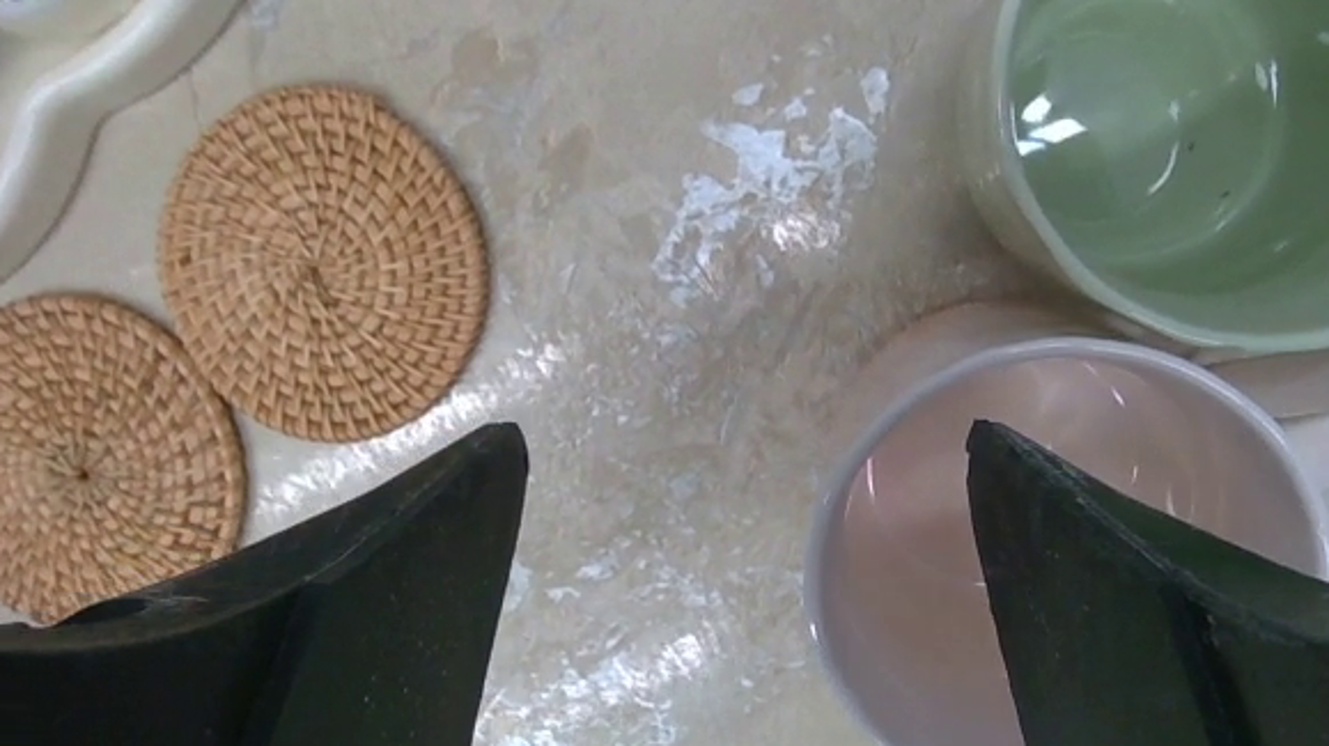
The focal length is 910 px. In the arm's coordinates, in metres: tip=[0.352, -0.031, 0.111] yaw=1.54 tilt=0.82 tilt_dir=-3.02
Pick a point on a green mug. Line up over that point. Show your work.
Green mug: pixel (1215, 97)
Going straight down, the gripper lands at: (801, 376)
Gap right in the image ≈ 0.102 m
Gap up in the image ≈ 0.072 m
Image right, in the arm's axes = (cos(yaw), sin(yaw)) = (cos(1.54), sin(1.54)) = (0.031, 1.000)
Image up, in the arm's axes = (-sin(yaw), cos(yaw)) = (-1.000, 0.031)
Move = gap right × image right + gap up × image up = 0.102 × (0.031, 1.000) + 0.072 × (-1.000, 0.031) = (-0.069, 0.104) m
New position = tip + move = (0.352, -0.031) + (-0.069, 0.104) = (0.283, 0.073) m
Distance to move = √((-0.069)² + 0.104²) = 0.125 m
Lined up to begin with (within 0.02 m)? 0.125 ≥ 0.02, so no
